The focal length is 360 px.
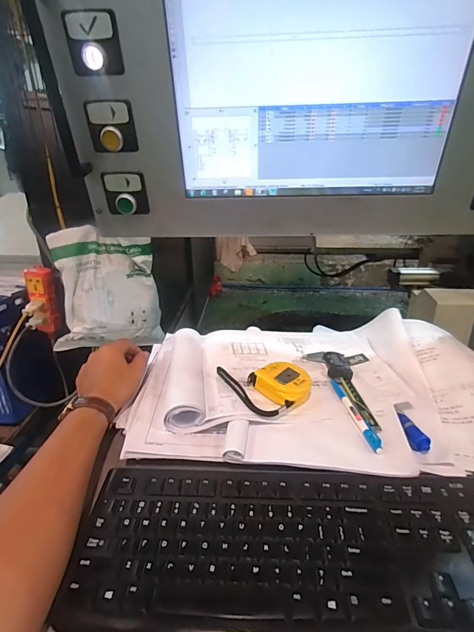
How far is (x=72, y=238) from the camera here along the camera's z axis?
29.93 inches

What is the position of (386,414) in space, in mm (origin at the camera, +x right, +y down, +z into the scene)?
(192, 127, 467)

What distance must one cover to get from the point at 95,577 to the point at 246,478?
0.538 ft

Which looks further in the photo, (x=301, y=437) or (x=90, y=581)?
(x=301, y=437)

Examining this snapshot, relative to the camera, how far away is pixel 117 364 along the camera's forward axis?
0.52 meters

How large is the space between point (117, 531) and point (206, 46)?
530mm

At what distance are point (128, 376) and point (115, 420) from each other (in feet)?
0.21

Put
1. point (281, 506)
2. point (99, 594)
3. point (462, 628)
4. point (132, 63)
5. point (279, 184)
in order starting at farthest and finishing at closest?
1. point (279, 184)
2. point (132, 63)
3. point (281, 506)
4. point (99, 594)
5. point (462, 628)

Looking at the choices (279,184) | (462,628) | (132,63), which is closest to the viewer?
(462,628)

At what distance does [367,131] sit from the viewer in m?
0.46

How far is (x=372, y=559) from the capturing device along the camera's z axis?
1.057 ft

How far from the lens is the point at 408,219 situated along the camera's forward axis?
0.60 metres

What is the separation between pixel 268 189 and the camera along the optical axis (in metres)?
0.51

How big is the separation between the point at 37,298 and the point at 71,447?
1.917ft

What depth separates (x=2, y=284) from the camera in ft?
3.47

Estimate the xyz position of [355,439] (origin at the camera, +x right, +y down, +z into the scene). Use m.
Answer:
(0.142, 0.147, 0.436)

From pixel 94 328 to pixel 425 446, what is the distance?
623mm

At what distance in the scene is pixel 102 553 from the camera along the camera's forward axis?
0.34 metres

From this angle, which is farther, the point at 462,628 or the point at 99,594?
the point at 99,594

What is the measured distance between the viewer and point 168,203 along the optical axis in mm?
526

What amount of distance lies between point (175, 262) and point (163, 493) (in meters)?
2.40

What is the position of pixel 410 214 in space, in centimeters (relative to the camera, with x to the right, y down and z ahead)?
(28.4, -16.6, 59.5)
